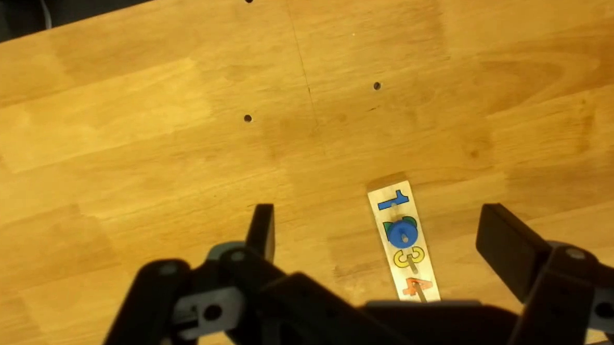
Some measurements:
### Depth to pixel (518,240), please.
13.2 centimeters

### what's the real distance the peg at pixel (404,239) to pixel (336,180)
11.7 centimeters

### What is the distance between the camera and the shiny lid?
not in frame

### From where this photo was taken, how far away is pixel (126,151)?
47.9 centimeters

### How much greater is the camera distance to the pale wooden numeral rack at pixel (400,273) than to pixel (556,68)?
7.4 centimeters

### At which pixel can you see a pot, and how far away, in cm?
not in the image

